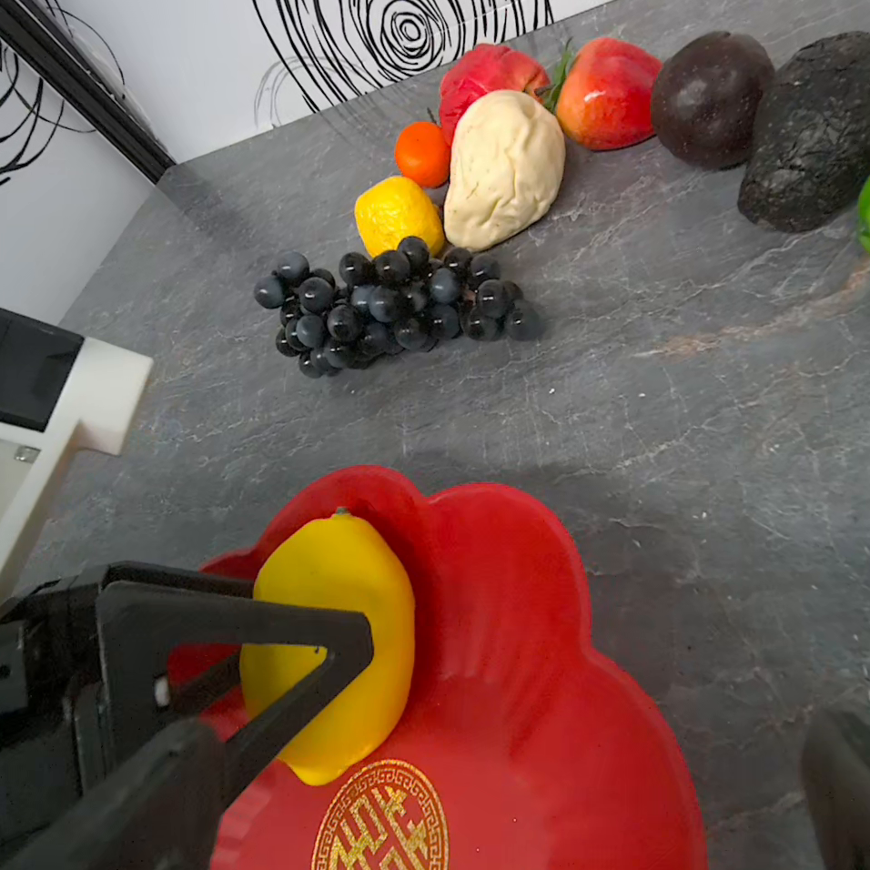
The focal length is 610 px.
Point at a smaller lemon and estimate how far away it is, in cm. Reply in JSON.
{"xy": [394, 208], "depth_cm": 37.7}
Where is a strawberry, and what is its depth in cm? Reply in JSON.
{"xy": [490, 68], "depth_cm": 37.8}
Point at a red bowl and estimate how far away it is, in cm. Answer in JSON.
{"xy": [515, 823], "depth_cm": 21.0}
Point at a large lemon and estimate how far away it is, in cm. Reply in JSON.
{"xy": [333, 565], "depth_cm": 22.5}
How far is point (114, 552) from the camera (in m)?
0.40
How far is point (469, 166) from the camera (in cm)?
35.0
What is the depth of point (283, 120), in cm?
73.1
